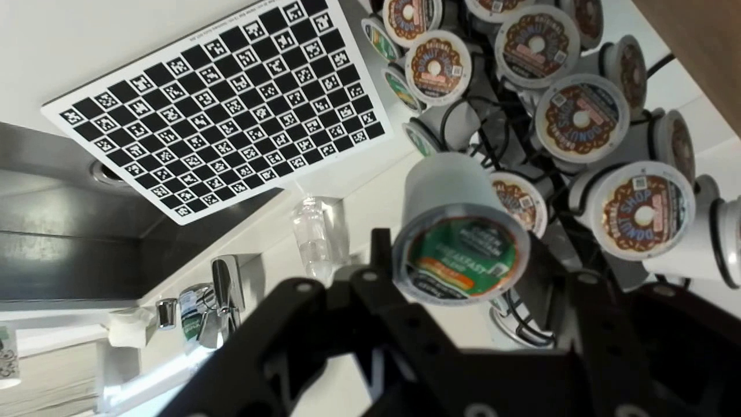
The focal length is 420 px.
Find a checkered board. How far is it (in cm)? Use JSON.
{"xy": [225, 116], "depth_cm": 43.8}
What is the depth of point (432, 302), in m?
0.152
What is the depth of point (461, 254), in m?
0.143
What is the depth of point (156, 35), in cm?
36.9
